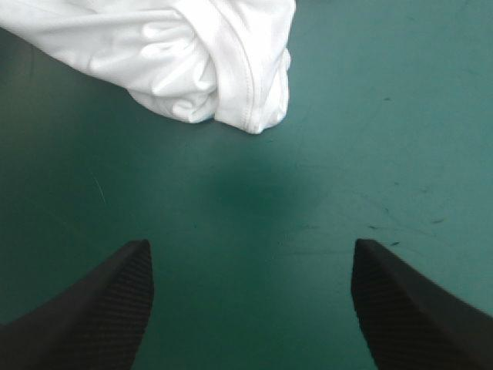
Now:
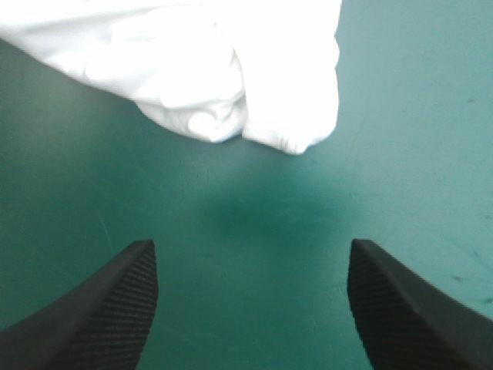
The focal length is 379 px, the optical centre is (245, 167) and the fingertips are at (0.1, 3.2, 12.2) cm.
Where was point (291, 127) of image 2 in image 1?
[251, 113]
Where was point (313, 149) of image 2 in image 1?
[268, 130]
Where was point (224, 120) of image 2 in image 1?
[200, 107]
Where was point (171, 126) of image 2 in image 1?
[157, 109]
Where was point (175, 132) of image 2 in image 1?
[160, 114]
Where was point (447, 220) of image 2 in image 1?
[366, 185]
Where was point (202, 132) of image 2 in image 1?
[183, 115]
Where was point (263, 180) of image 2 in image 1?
[229, 154]
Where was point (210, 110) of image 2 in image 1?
[190, 99]
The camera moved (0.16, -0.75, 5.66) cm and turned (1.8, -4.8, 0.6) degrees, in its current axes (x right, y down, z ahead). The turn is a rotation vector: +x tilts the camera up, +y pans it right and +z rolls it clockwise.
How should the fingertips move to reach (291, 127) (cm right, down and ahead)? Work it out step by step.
In image 1: (251, 113)
Lens distortion: small
Corrected for the turn = (251, 113) rotated by (-1.8, 4.8, -0.6) degrees = (282, 125)
Parallax in x = 282 - 291 = -9 px, too small to triangulate
Estimated depth ~ 18.1 cm
Right of the camera = (x - centre x) * depth / focal length = (291 - 245) * 18.1 / 379 = 2.2 cm
Down from the camera = (y - centre y) * depth / focal length = (127 - 167) * 18.1 / 379 = -1.9 cm
From the fingertips = (right, down, depth) - fingertips = (2.2, -1.9, 18.1) - (0.1, 3.2, 12.2) = (2.1, -5.1, 5.9) cm
Between the fingers? no
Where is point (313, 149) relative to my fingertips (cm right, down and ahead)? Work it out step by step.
In image 1: (268, 130)
Lens distortion: small
Corrected for the turn = (268, 130) rotated by (-1.8, 4.8, -0.6) degrees = (300, 141)
Parallax in x = 300 - 313 = -13 px
Pixels from centre = 300 - 245 = 55 px
Depth = (focal length * move right - pixels from centre * move ahead) / parallax = (379 * 0.16 - 55 * 5.66) / (-13) = (60.64 - 311.3) / (-13) = -250.66 / (-13) = 19.3 cm
Right of the camera = (x - centre x) * depth / focal length = (313 - 245) * 19.3 / 379 = 3.5 cm
Down from the camera = (y - centre y) * depth / focal length = (149 - 167) * 19.3 / 379 = -0.9 cm
From the fingertips = (right, down, depth) - fingertips = (3.5, -0.9, 19.3) - (0.1, 3.2, 12.2) = (3.4, -4.1, 7.1) cm
Between the fingers? no
